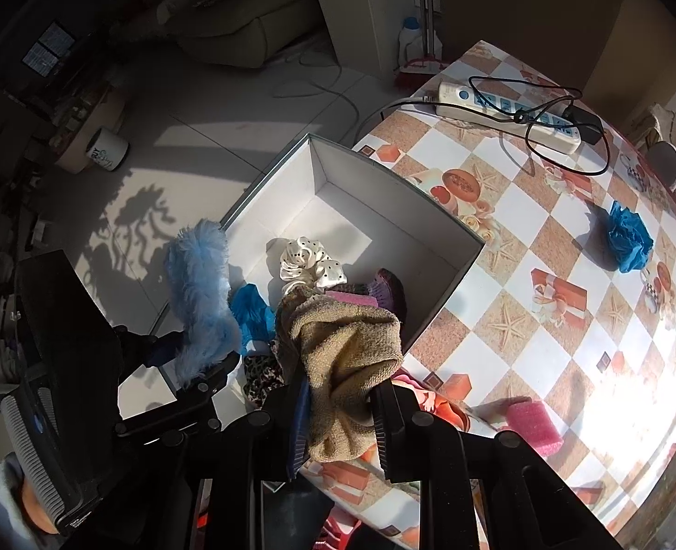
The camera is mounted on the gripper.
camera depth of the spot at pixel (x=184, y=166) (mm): 1203
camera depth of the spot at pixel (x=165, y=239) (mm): 1130
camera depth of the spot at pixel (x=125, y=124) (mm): 1525
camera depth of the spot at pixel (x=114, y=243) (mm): 1240
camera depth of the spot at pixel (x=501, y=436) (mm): 64
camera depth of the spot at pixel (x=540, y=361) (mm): 261
